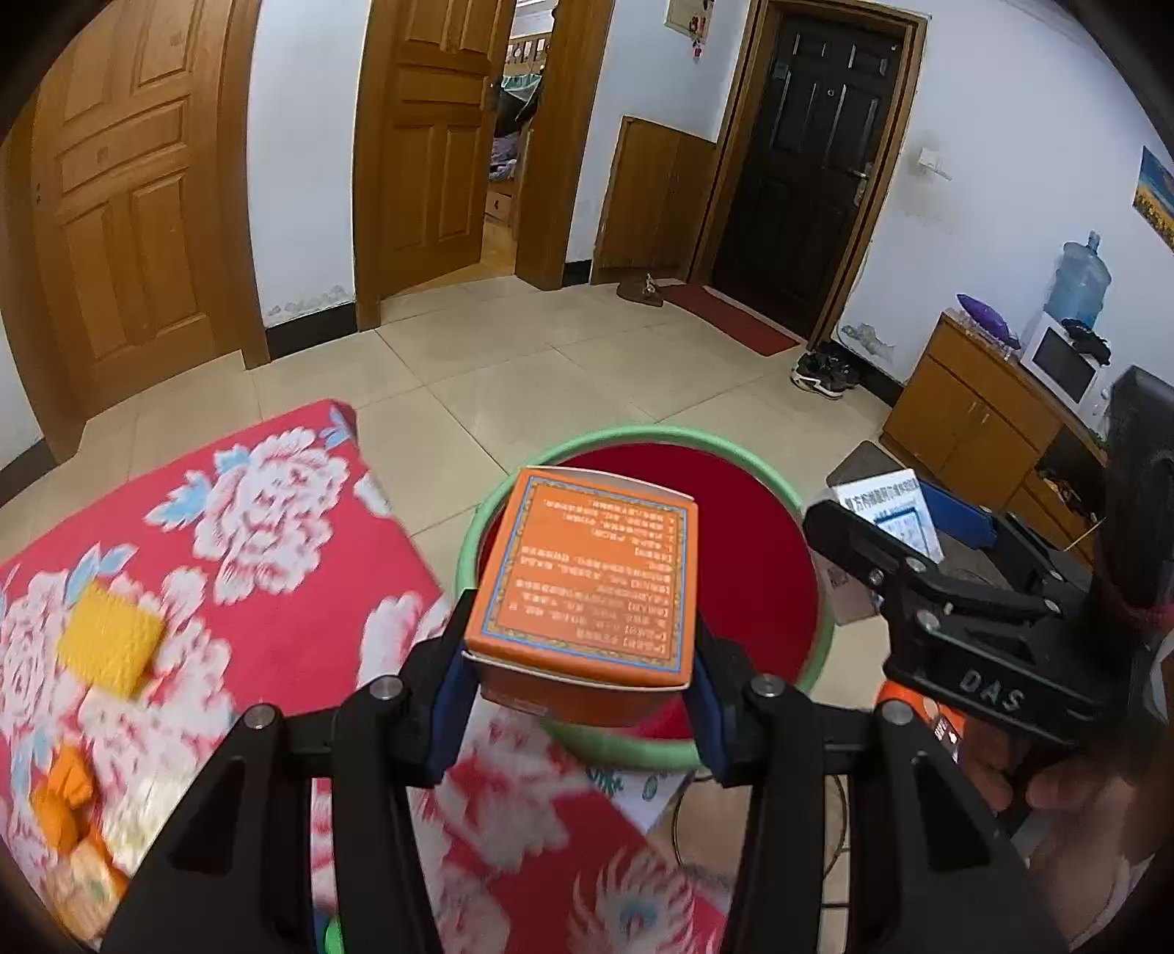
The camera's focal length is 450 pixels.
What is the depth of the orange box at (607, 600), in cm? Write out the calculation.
Actual size ≈ 4.4 cm
Edge pixels: (481, 580), (695, 615)
Apparent size = √((695 − 481)² + (615 − 580)²) = 217 px
Depth = focal length × actual size / apparent size = 450 × 4.4 / 217 = 9.1 cm
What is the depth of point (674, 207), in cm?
203.6
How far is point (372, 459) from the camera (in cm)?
103.2
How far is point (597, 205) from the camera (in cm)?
181.1
